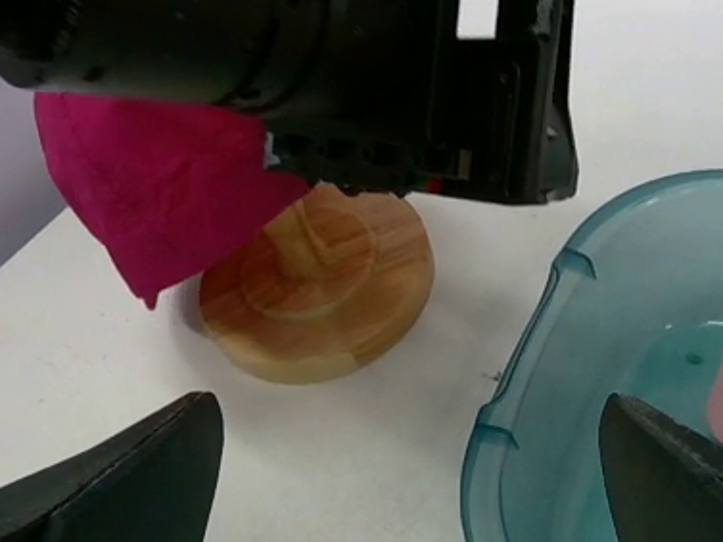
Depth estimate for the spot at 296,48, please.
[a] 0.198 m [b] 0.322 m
[a]
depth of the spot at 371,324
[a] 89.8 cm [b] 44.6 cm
[b]
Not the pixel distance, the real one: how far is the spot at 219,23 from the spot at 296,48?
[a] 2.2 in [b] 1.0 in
[b]
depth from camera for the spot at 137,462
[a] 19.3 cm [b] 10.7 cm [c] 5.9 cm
[b]
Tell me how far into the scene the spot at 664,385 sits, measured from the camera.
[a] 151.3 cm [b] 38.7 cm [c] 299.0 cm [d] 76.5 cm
[b]
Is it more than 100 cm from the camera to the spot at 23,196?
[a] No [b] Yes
[a]
